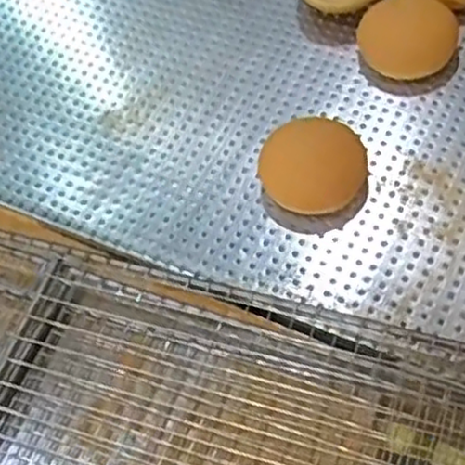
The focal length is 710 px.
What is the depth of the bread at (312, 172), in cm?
67.2
